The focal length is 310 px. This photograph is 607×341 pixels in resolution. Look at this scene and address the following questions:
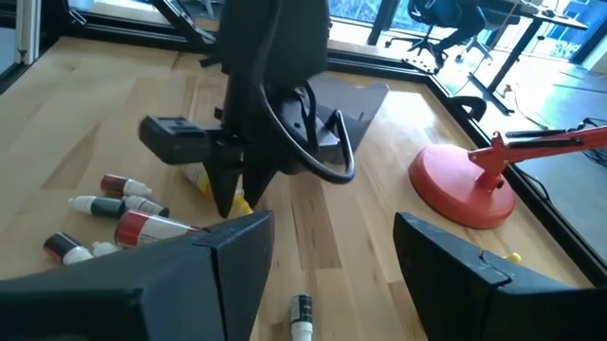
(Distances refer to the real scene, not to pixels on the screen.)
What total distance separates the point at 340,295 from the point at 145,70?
1.513 feet

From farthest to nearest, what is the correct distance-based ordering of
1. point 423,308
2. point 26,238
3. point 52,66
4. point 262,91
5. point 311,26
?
point 52,66 > point 26,238 > point 262,91 > point 311,26 > point 423,308

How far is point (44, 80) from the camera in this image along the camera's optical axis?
42.8 cm

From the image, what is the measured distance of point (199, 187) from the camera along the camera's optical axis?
0.341 meters

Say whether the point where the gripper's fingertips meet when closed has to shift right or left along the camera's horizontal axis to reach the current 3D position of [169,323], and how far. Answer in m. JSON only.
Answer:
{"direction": "left", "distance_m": 0.030}

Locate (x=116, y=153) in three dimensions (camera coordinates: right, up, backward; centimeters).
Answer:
(-22.7, 2.0, -36.0)

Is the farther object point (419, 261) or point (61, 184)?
point (61, 184)

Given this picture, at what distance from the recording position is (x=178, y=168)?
1.198 feet

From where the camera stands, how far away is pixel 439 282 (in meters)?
0.076

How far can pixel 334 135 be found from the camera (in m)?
0.265

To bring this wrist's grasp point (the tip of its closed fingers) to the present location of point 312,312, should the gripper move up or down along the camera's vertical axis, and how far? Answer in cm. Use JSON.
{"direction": "down", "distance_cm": 10.9}

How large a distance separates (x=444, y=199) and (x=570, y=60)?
513.2cm

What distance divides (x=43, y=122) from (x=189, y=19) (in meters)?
0.303

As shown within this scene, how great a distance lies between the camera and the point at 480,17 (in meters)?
2.545

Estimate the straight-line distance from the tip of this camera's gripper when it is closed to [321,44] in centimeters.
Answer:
12.1

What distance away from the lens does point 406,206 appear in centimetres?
40.6

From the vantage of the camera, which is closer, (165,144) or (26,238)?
(165,144)

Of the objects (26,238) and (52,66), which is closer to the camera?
(26,238)

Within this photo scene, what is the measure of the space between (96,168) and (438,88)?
25.31 inches

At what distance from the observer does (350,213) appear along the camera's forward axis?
37.4 centimetres

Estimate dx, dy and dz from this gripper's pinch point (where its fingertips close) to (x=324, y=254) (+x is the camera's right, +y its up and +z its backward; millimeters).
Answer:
(6, -69, -215)

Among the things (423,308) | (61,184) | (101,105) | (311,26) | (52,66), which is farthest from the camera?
(52,66)

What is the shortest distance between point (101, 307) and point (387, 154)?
1.537 ft

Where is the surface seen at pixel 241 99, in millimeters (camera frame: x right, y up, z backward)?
(-56, 58, -253)

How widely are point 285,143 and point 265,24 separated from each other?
0.300ft

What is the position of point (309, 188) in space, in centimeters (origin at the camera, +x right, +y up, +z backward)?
(0.1, -2.3, -38.9)

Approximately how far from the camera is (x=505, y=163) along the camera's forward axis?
392 millimetres
